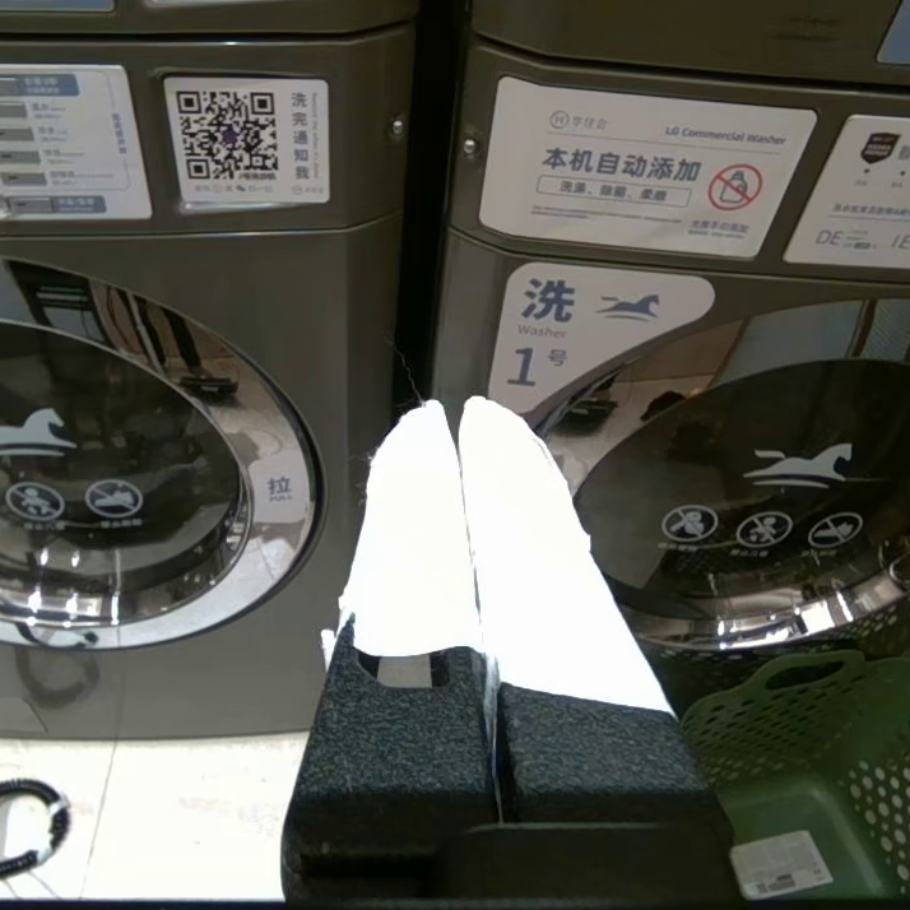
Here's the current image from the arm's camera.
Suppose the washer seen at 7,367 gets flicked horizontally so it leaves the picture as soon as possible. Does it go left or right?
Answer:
left
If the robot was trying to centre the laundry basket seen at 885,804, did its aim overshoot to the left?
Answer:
yes
